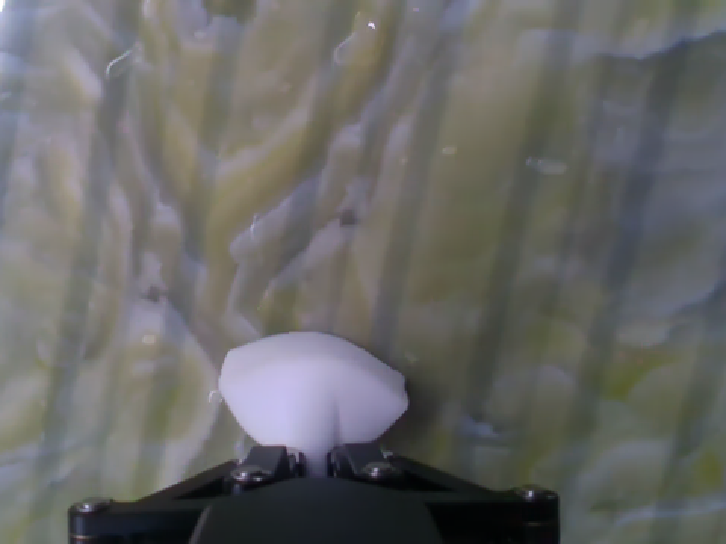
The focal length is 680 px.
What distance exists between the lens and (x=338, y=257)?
0.262 meters

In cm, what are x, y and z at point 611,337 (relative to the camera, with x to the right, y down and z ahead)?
(9.3, 2.5, 26.3)

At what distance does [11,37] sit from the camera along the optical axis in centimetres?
25.5

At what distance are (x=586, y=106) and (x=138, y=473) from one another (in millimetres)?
223

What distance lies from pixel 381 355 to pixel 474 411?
0.136 ft

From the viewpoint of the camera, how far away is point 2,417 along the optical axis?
0.270 metres

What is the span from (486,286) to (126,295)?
0.459ft

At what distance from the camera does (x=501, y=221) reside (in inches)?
10.23

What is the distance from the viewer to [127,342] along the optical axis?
26.6 cm

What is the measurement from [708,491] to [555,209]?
0.122 m

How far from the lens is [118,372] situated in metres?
0.268

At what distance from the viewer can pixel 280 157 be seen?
259 mm

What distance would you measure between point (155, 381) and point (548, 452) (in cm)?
15.5

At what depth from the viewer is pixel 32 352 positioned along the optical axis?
26.7 centimetres

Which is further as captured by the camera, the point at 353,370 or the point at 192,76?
the point at 192,76

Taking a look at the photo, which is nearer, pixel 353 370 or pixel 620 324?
pixel 353 370

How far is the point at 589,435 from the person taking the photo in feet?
0.873

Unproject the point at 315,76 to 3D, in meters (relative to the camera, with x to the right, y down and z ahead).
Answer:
(-0.018, -0.074, 0.256)

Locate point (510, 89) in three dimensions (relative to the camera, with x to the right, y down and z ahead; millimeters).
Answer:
(54, -67, 255)

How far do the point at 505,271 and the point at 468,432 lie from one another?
0.210 feet
